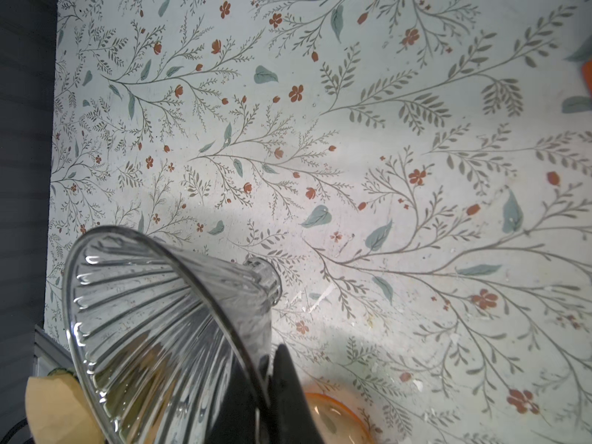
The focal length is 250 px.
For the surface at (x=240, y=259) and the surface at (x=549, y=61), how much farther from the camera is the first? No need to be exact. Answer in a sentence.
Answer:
The depth gap between the surface at (x=549, y=61) and the farther surface at (x=240, y=259) is 10 cm.
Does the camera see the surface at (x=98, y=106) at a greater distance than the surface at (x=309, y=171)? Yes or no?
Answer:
yes
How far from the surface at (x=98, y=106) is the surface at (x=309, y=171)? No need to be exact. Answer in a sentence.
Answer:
The segment joining the surface at (x=309, y=171) and the surface at (x=98, y=106) has a length of 39 cm.
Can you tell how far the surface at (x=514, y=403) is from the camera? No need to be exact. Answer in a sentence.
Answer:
From the lens, the surface at (x=514, y=403) is about 22 cm away.
